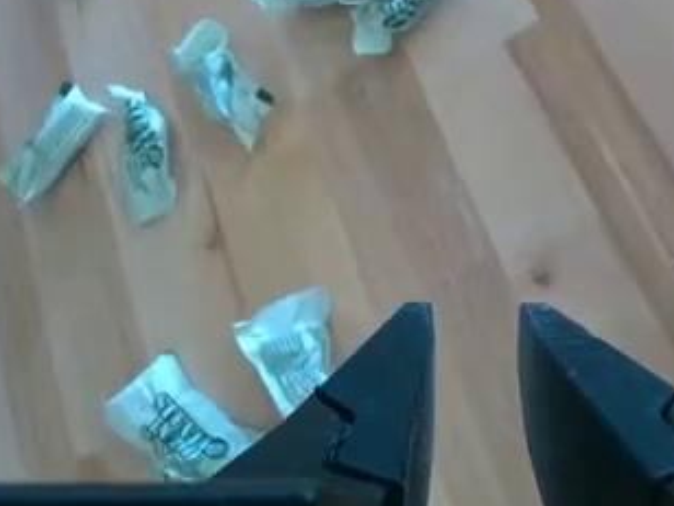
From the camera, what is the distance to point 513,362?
8.04 inches

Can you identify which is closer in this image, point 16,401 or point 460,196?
point 460,196

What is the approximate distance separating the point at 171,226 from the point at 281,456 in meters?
0.22

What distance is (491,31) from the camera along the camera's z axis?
0.22 meters

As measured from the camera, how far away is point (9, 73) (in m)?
0.33

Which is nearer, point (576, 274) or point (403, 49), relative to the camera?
point (576, 274)

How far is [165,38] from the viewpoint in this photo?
0.29m

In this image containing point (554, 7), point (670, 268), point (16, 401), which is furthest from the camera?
point (16, 401)

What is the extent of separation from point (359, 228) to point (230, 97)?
6.9 centimetres

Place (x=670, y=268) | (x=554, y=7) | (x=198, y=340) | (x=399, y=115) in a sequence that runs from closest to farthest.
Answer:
(x=670, y=268) < (x=554, y=7) < (x=399, y=115) < (x=198, y=340)

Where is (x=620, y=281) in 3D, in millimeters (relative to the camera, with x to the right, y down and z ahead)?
(80, 8, 192)

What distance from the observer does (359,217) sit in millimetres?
235

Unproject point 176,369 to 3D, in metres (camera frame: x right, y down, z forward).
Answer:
(-0.055, 0.040, 0.259)

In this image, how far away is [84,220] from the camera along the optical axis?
295mm

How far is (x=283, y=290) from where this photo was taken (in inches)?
9.67

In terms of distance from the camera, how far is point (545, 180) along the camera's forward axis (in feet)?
0.68

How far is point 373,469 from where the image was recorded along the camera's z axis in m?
0.06

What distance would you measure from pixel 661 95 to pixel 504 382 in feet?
0.31

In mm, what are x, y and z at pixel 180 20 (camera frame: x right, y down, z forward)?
(-61, -92, 285)

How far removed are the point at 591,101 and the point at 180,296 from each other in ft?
0.52

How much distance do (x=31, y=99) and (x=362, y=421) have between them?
11.60 inches

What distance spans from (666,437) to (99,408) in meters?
0.25

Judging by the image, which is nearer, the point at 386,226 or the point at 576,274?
the point at 576,274
